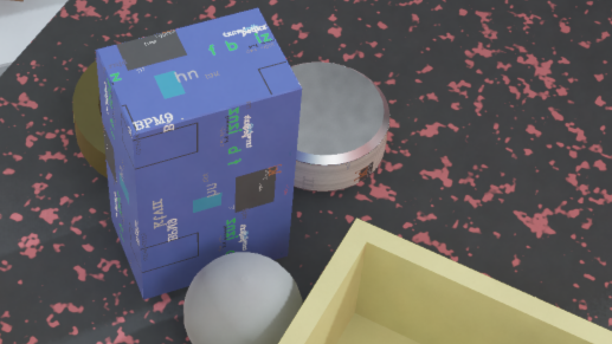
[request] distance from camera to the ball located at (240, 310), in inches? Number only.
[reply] 27.6
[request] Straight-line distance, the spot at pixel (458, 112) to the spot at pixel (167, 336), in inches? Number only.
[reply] 10.0
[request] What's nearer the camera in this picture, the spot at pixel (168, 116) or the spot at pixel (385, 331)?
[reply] spot at pixel (168, 116)
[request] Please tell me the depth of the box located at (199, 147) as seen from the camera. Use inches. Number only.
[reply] 26.9
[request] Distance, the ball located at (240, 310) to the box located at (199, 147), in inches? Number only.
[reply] 3.6
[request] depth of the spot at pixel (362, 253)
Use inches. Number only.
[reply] 28.4
